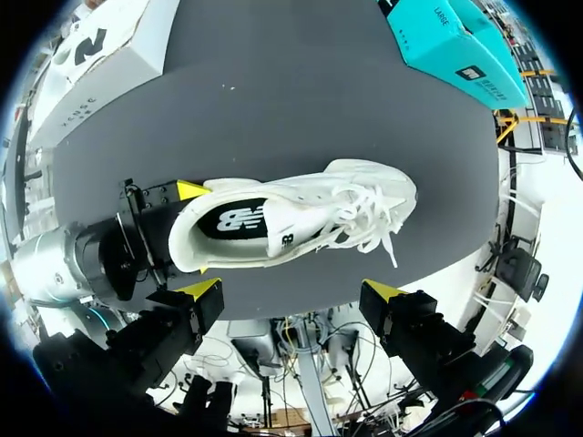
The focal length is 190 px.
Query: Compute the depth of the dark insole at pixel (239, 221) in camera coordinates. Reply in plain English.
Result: The distance between the lens and the dark insole at pixel (239, 221) is 20.3 centimeters.
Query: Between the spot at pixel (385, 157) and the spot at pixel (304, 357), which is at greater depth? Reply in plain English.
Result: Of the spot at pixel (385, 157) and the spot at pixel (304, 357), the one sitting further away is the spot at pixel (304, 357).
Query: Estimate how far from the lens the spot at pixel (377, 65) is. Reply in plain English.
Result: The camera sees the spot at pixel (377, 65) at a depth of 21.7 centimeters.
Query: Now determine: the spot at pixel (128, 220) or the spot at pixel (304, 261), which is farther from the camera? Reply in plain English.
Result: Of the spot at pixel (128, 220) and the spot at pixel (304, 261), the more distant from the viewpoint is the spot at pixel (304, 261).
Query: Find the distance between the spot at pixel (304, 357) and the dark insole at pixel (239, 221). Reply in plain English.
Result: Taking depth into account, the spot at pixel (304, 357) and the dark insole at pixel (239, 221) are 99.5 centimeters apart.
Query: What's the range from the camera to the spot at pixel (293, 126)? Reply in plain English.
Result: The range from the camera to the spot at pixel (293, 126) is 22.9 centimeters.
